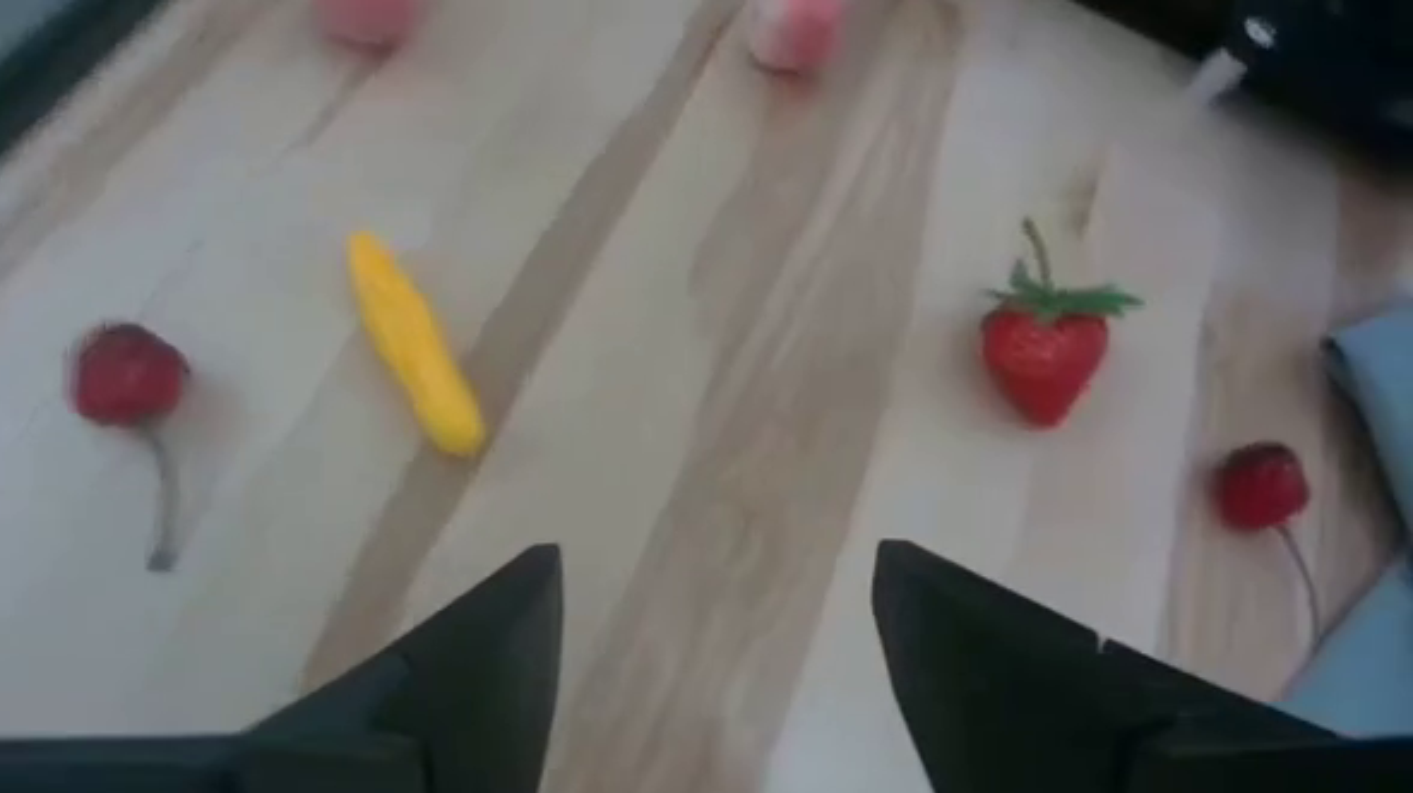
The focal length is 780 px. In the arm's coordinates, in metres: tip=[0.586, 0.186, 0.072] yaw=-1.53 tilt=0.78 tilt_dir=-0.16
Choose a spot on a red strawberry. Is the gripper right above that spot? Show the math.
Red strawberry: pixel (1041, 328)
Spot straight below the gripper: (627, 644)
Gap right in the picture ≈ 0.105 m
Gap up in the picture ≈ 0.081 m
Picture right, in the arm's axes = (cos(yaw), sin(yaw)) = (cos(-1.53), sin(-1.53)) = (0.041, -0.999)
Picture up, in the arm's axes = (-sin(yaw), cos(yaw)) = (0.999, 0.041)
Move = gap right × picture right + gap up × picture up = 0.105 × (0.041, -0.999) + 0.081 × (0.999, 0.041) = (0.085, -0.102) m
Goal = tip + move = (0.586, 0.186) + (0.085, -0.102) = (0.671, 0.084) m
Distance to move = √(0.085² + (-0.102)²) = 0.133 m
Lined up (within 0.02 m)? 0.133 ≥ 0.02, so no
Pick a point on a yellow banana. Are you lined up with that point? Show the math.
Yellow banana: pixel (395, 311)
Spot straight below the gripper: (627, 644)
Gap right in the picture ≈ -0.060 m
Gap up in the picture ≈ 0.075 m
Picture right, in the arm's axes = (cos(yaw), sin(yaw)) = (cos(-1.53), sin(-1.53)) = (0.041, -0.999)
Picture up, in the arm's axes = (-sin(yaw), cos(yaw)) = (0.999, 0.041)
Move = gap right × picture right + gap up × picture up = -0.060 × (0.041, -0.999) + 0.075 × (0.999, 0.041) = (0.072, 0.063) m
Goal = tip + move = (0.586, 0.186) + (0.072, 0.063) = (0.658, 0.249) m
Distance to move = √(0.072² + 0.063²) = 0.096 m
Lined up (within 0.02 m)? 0.096 ≥ 0.02, so no
